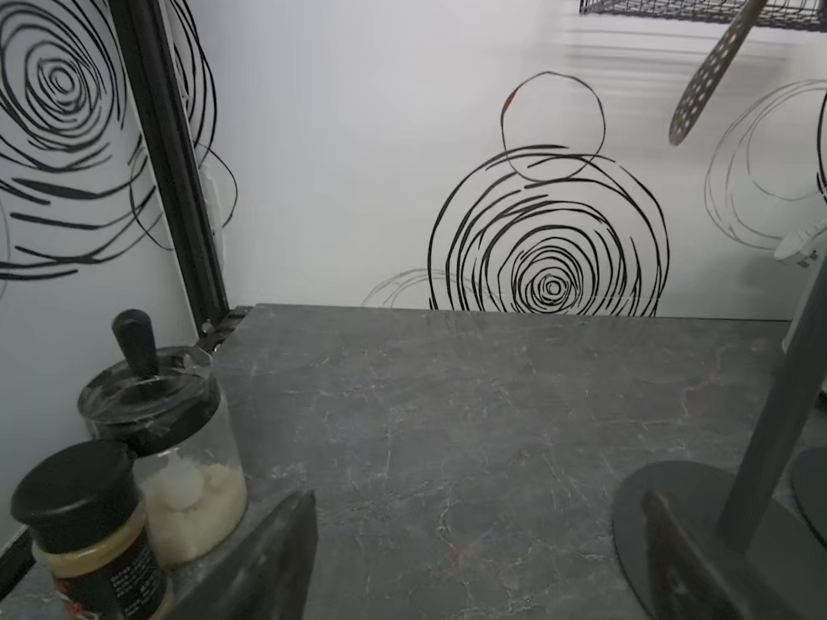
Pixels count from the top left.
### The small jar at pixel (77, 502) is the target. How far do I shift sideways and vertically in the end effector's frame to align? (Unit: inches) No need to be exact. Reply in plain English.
It's 7 inches to the left and 3 inches down.

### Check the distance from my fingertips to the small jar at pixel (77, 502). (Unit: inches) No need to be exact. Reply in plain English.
Looks like 8 inches.

